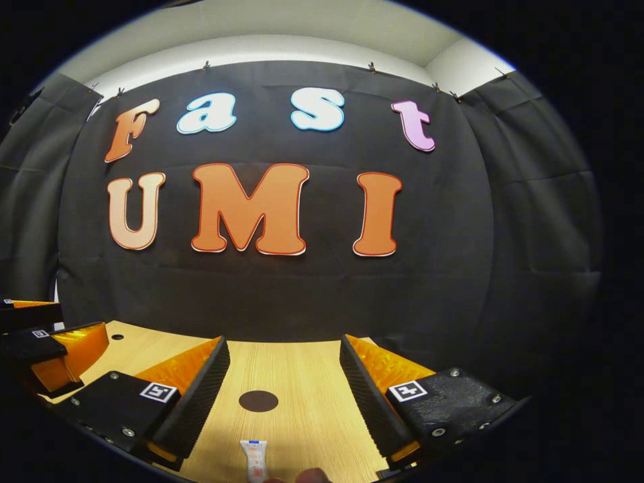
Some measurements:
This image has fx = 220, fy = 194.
the spot at pixel (325, 338) distance from lens: 0.688 meters
the spot at pixel (461, 307) distance from lens: 0.660 meters
the spot at pixel (264, 215) distance from lens: 0.615 meters
the spot at pixel (296, 181) distance from lens: 0.623 meters
the spot at pixel (122, 260) distance from lens: 0.516 meters
the spot at pixel (260, 176) distance from lens: 0.604 meters
